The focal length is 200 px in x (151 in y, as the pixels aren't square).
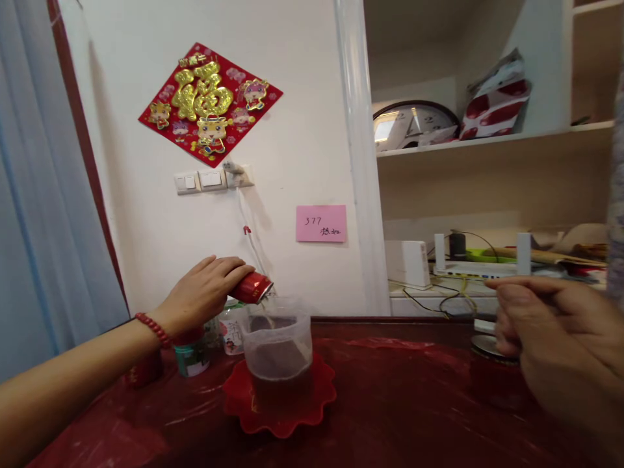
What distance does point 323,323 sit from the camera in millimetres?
593

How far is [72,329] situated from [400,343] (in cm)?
90.7

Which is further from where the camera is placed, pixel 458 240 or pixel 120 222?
pixel 458 240

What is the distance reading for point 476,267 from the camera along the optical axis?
2.555 feet

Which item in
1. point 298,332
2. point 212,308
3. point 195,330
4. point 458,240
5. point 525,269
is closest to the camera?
point 212,308

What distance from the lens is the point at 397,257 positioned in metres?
0.680

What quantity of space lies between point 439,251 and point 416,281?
16.9 centimetres

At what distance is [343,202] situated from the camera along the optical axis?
0.593m

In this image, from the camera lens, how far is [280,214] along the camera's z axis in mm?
601

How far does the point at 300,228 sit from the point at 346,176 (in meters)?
0.227

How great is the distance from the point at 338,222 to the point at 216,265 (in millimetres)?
388

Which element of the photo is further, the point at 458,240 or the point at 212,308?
the point at 458,240

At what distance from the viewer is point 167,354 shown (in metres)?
0.432

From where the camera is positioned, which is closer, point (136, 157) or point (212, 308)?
point (212, 308)

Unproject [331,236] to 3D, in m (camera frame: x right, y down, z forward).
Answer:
(0.051, 0.009, 0.600)

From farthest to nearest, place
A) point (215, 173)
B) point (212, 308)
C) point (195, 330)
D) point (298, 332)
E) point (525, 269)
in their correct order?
point (525, 269), point (215, 173), point (195, 330), point (298, 332), point (212, 308)

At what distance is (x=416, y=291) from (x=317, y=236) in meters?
0.342

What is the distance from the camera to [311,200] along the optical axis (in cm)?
58.8

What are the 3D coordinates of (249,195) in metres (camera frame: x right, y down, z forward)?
(-0.190, -0.154, 0.594)

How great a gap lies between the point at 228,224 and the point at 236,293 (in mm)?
347

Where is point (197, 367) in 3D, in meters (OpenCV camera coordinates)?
(-0.249, 0.382, 0.412)

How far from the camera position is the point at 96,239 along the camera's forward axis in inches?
21.80

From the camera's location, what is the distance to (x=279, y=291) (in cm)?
63.4
